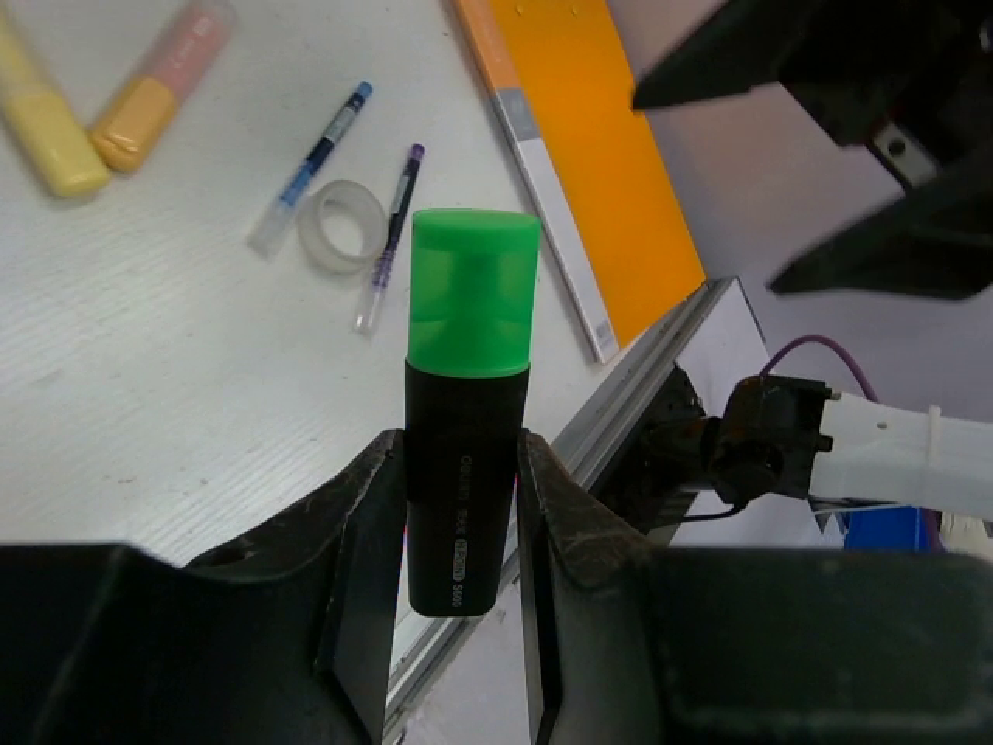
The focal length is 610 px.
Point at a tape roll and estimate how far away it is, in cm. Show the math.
Location: (349, 194)
Endpoints: (313, 195), (375, 258)
Size in the image = sqrt((375 - 313)^2 + (258 - 195)^2) = 88 px
Actual size: about 4.9 cm
Depth = focal length * actual size / size in the image = 610 * 4.9 / 88 = 34.0 cm
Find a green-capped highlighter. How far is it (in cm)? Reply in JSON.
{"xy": [474, 272], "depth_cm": 11.8}
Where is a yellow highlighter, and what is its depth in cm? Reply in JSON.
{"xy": [47, 128], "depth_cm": 25.5}
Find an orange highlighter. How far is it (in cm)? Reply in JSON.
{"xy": [143, 109], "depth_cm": 28.3}
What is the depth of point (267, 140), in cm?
34.2
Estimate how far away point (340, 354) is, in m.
0.353
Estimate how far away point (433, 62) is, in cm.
44.1
